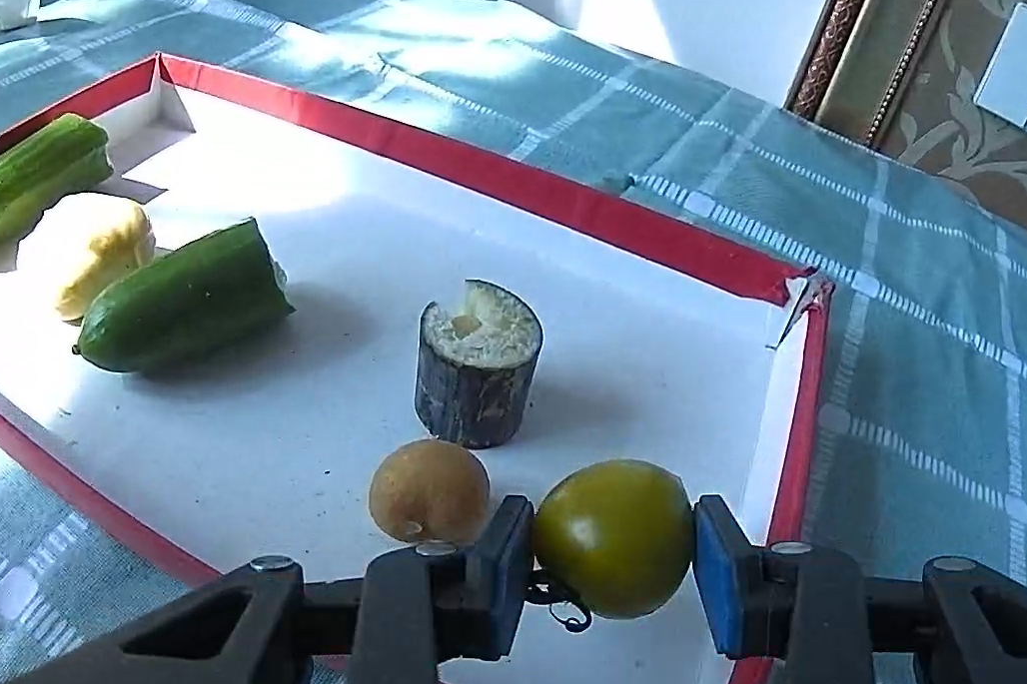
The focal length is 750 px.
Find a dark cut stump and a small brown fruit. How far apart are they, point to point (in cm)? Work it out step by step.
Dark cut stump: at (480, 362), depth ≈ 19.7 cm
Small brown fruit: at (430, 490), depth ≈ 17.6 cm
Gap across the image ≈ 3.2 cm
Depth gap = 19.7 − 17.6 = 2.1 cm
Distance = √(gap across the image² + depth gap²) = √(3.2² + 2.1²) = 3.8 cm
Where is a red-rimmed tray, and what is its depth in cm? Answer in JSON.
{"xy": [477, 161], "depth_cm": 28.5}
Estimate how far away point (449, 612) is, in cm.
8.8
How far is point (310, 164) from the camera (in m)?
0.29
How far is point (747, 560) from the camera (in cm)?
10.1
